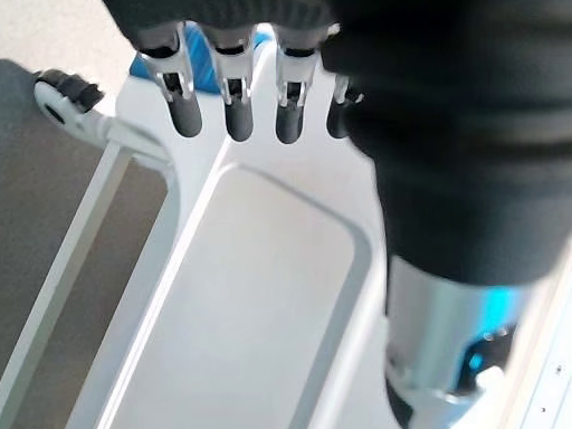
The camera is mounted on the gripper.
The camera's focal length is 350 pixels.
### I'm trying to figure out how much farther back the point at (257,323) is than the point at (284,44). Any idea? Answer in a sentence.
Relative to the camera, the point at (257,323) is deeper than the point at (284,44) by 6.2 centimeters.

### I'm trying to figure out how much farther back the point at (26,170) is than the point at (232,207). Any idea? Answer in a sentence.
Relative to the camera, the point at (26,170) is deeper than the point at (232,207) by 35.6 centimeters.

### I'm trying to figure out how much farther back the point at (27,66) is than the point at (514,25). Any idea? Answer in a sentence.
Relative to the camera, the point at (27,66) is deeper than the point at (514,25) by 50.9 centimeters.

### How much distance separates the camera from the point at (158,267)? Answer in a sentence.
The point at (158,267) lies at roughly 27.4 centimeters from the camera.

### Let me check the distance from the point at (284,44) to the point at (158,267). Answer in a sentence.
The segment joining the point at (284,44) and the point at (158,267) has a length of 20.0 centimeters.

